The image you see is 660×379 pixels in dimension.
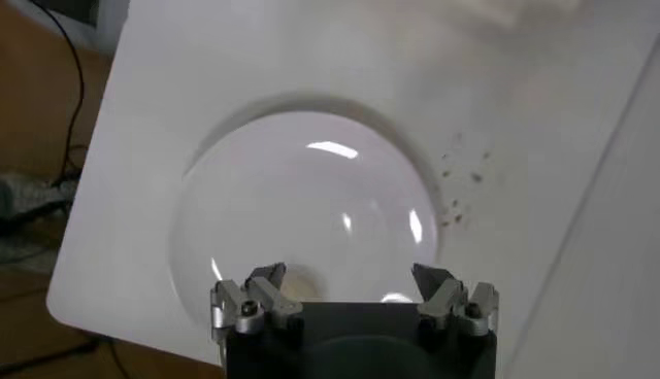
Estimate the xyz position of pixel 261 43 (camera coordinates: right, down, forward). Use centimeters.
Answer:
(-8.1, -16.7, 37.9)

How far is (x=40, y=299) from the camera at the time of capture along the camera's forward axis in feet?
3.635

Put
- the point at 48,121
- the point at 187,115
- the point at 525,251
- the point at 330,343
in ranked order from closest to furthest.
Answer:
the point at 330,343
the point at 187,115
the point at 525,251
the point at 48,121

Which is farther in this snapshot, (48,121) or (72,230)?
(48,121)

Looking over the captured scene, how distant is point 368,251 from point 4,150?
1.275 m

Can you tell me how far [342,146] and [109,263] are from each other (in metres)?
0.308

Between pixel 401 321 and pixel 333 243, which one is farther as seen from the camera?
pixel 333 243

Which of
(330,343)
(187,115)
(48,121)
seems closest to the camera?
(330,343)

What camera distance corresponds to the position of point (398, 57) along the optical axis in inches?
15.48

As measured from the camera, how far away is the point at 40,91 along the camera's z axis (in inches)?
41.32

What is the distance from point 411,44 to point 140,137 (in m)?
0.327

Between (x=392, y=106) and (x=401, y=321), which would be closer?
(x=401, y=321)

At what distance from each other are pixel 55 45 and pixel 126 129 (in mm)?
968

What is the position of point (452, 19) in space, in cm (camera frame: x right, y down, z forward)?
(13.6, -20.1, 39.1)

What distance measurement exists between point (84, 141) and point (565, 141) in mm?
1224

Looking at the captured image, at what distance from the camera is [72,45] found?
86.6cm

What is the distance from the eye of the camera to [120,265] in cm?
40.4

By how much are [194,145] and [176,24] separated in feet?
0.432

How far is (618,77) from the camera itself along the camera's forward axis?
1.369 ft

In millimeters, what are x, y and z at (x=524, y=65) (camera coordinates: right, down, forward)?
(228, -153, 406)

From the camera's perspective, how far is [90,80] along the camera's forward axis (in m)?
0.940

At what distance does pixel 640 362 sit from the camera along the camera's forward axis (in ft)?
1.575

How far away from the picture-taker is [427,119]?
0.408 metres
